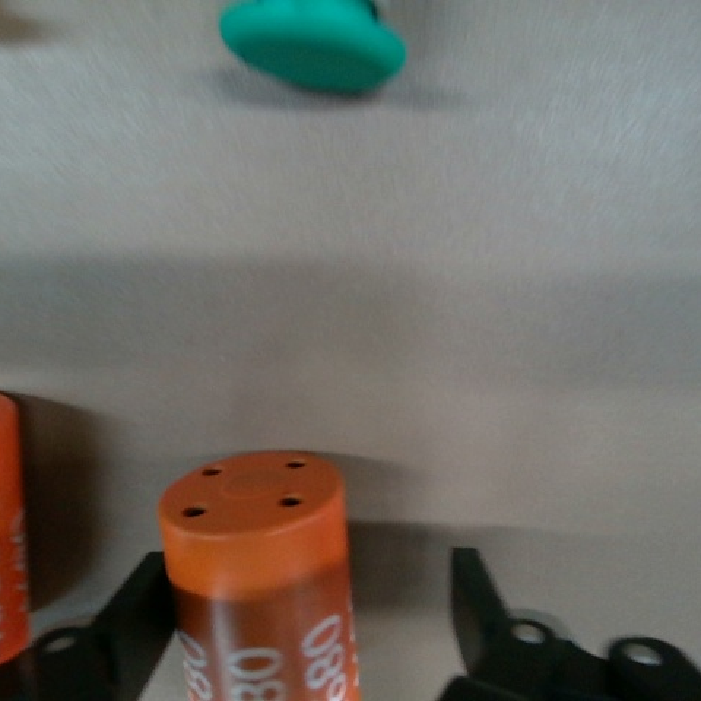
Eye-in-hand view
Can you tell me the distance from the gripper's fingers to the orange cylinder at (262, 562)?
4.8 cm
